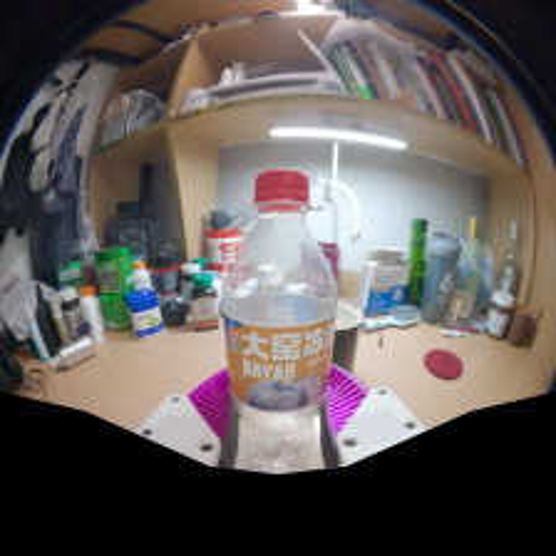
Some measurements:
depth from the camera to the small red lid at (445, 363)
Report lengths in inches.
The camera is 11.3 inches from the small red lid at (445, 363).
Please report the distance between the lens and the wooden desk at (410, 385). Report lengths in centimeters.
Roughly 25.7 centimeters from the viewpoint.
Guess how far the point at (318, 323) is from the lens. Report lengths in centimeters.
Close to 8.3 centimeters.
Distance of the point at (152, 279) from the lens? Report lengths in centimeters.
Roughly 47.7 centimeters from the viewpoint.
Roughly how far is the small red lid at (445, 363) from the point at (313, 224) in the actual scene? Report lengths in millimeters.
Around 596 millimeters, point to point.
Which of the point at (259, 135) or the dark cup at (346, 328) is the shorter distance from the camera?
It's the dark cup at (346, 328).
